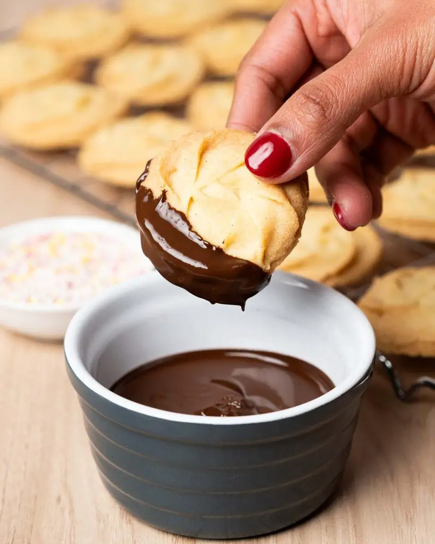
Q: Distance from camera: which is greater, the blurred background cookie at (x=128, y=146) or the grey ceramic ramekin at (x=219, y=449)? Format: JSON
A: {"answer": "blurred background cookie"}
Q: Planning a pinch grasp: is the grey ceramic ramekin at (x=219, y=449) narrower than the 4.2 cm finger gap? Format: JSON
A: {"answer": false}
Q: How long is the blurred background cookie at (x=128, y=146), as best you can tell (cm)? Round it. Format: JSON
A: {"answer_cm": 5}
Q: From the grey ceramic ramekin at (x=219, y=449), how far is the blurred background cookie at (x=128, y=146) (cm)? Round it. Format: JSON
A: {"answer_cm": 25}
